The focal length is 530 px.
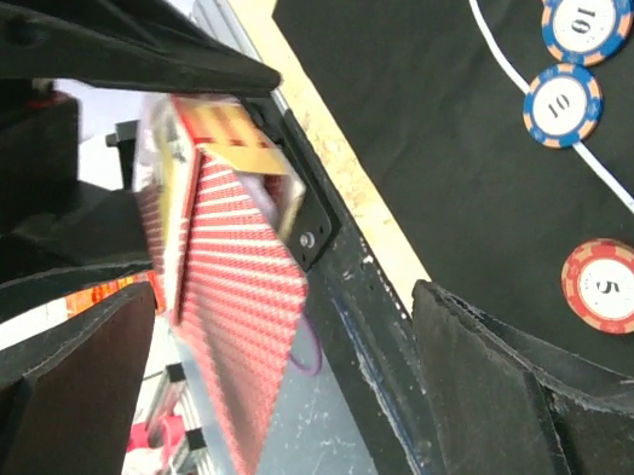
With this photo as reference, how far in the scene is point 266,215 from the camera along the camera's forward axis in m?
0.117

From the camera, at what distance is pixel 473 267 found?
1.058 feet

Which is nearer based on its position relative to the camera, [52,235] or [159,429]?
[52,235]

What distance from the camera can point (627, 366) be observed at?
0.826 feet

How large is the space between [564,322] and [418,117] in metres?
0.154

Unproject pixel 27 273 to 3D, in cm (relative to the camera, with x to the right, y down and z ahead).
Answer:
(-9.9, 1.2, 17.3)

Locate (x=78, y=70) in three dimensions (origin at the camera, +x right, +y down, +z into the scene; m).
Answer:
(-0.066, -0.046, 0.140)

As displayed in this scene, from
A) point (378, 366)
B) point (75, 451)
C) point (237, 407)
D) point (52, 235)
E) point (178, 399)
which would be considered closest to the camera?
point (75, 451)

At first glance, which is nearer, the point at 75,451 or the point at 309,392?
the point at 75,451

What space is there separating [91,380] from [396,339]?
1.014 feet

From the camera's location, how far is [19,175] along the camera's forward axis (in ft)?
0.600

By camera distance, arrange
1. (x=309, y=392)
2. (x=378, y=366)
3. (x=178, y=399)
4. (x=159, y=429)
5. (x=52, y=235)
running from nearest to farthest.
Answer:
(x=52, y=235) → (x=378, y=366) → (x=309, y=392) → (x=178, y=399) → (x=159, y=429)

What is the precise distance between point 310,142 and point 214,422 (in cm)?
44.7

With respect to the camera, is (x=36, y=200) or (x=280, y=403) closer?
(x=36, y=200)

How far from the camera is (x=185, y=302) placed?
0.529 feet

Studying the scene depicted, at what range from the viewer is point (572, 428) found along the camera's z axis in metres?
0.070

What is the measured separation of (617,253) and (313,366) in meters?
0.300

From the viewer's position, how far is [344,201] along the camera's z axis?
0.428m

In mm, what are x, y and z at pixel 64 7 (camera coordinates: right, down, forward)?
(-81, -73, 160)

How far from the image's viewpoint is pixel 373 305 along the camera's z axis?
15.91 inches

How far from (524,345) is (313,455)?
440 millimetres

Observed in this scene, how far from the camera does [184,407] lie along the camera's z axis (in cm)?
84.6

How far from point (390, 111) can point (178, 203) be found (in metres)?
0.248
